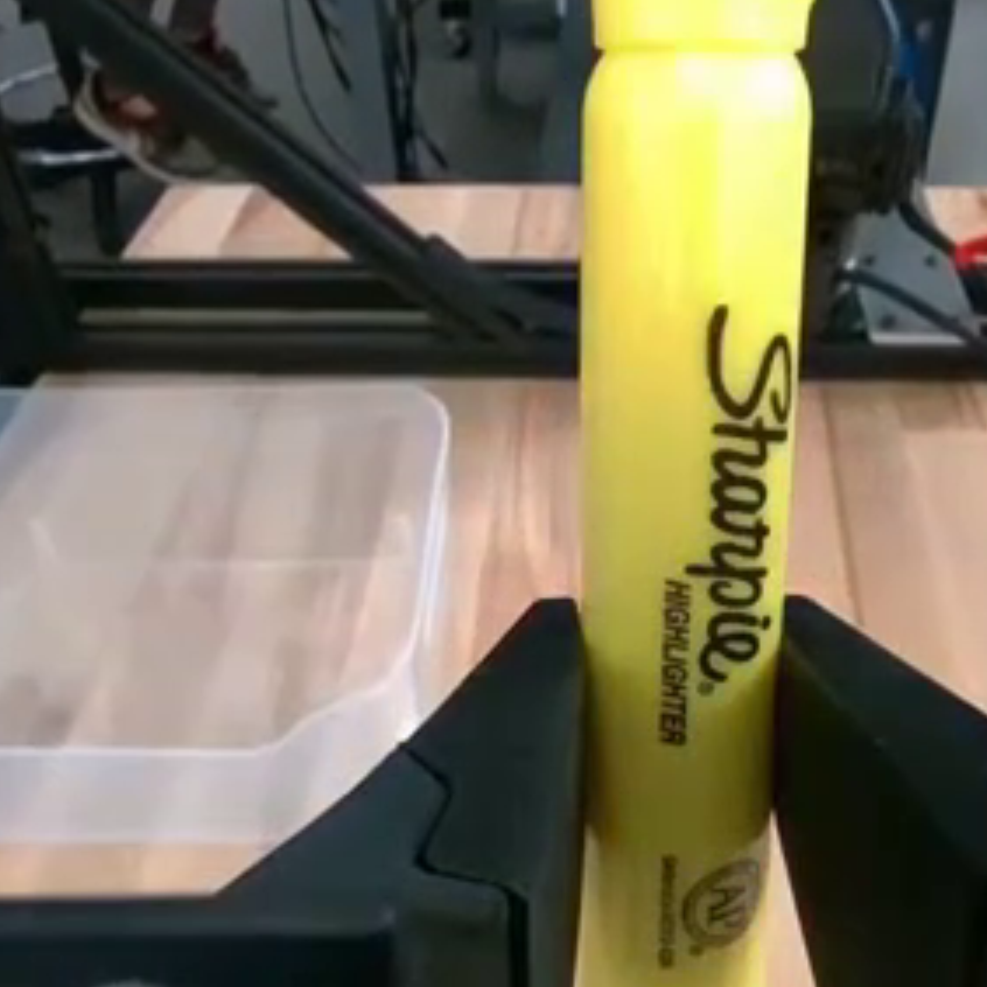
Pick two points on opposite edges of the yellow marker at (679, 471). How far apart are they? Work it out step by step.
Actual size ≈ 1.5 cm
Edge pixels: (584, 471), (787, 473)
Size in pixels = √((787 − 584)² + (473 − 471)²) = 203 px
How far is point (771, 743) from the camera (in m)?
0.096
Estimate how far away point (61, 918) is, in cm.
3.5
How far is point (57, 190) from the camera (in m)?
2.315
